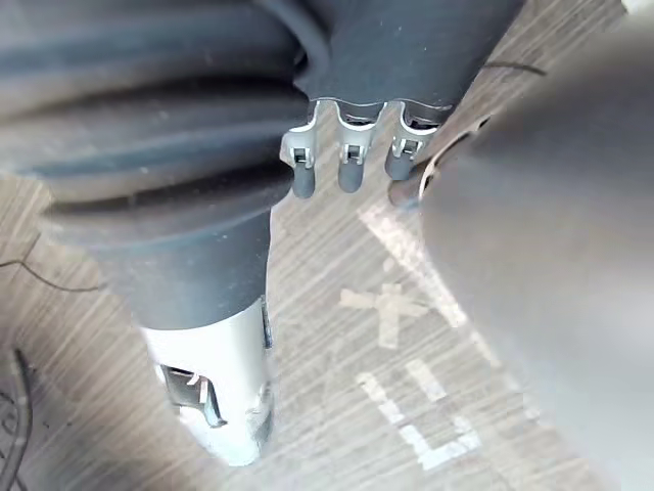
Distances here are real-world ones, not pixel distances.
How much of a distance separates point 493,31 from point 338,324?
669 millimetres

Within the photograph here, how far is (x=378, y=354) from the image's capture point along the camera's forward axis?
0.706 meters

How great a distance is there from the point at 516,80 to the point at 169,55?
58.4cm

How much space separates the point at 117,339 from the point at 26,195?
1.520 ft

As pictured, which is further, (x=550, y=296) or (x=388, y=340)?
(x=388, y=340)

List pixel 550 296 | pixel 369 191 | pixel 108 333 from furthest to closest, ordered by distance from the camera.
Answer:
pixel 108 333, pixel 369 191, pixel 550 296

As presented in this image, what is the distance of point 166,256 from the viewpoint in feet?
0.162

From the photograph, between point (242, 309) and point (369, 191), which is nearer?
point (242, 309)

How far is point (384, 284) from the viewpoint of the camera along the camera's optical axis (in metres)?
0.656

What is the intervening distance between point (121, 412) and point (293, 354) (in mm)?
665

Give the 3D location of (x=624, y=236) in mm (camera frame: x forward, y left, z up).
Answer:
(57, -57, 4)

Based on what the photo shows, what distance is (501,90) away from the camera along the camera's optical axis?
47.3 centimetres

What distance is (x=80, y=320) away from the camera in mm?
921

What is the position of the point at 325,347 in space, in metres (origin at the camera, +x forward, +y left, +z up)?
(0.736, -0.019, -0.212)

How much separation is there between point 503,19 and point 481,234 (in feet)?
0.184

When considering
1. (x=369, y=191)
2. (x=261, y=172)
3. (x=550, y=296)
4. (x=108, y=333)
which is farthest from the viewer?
(x=108, y=333)

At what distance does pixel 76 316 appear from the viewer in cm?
92.1

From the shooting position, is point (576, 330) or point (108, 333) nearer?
point (576, 330)

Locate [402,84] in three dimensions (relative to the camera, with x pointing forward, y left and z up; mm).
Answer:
(90, -25, 51)

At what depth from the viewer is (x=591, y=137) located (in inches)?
2.70

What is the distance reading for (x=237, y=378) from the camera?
72mm

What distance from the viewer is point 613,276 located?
5.8cm

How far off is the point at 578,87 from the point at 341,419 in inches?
32.92
